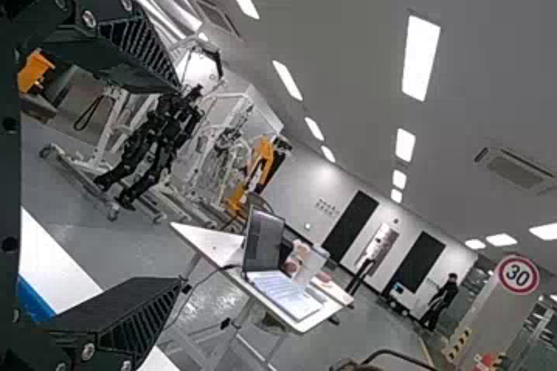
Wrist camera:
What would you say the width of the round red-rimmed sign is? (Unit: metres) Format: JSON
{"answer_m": 0.49}
